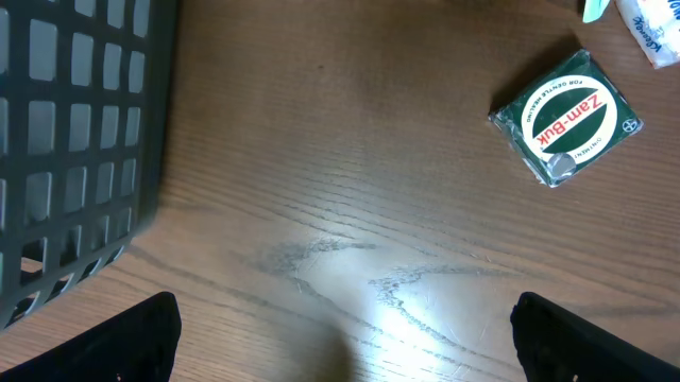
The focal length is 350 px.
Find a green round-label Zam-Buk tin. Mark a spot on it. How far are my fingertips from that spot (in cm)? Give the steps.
Where the fingertips would meet: at (339, 313), depth ≈ 9.5 cm
Green round-label Zam-Buk tin: at (562, 117), depth ≈ 21.5 cm
Ahead = object depth - fingertip depth = 21.5 - 9.5 = 12.0 cm
Right of the fingertips ≈ 13.9 cm
Down from the fingertips ≈ -8.1 cm
Total distance = √(ahead² + right² + down²) = √(12.0² + 13.9² + (-8.1)²) = 20.1 cm
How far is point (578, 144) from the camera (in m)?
0.216
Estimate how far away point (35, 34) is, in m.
0.153
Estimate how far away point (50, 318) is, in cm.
34.6
